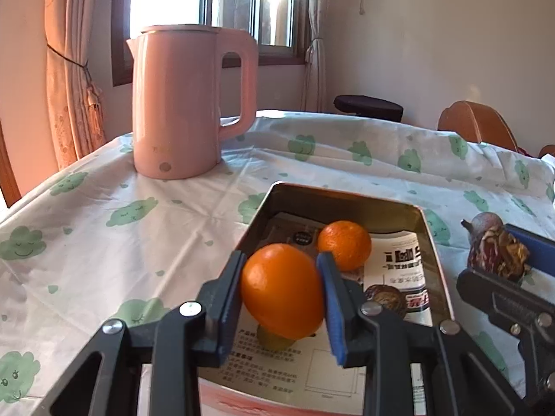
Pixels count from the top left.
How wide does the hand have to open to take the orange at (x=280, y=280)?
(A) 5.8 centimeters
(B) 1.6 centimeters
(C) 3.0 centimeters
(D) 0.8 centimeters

(C)

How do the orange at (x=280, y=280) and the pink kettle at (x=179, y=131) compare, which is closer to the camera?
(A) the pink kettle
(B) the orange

(B)

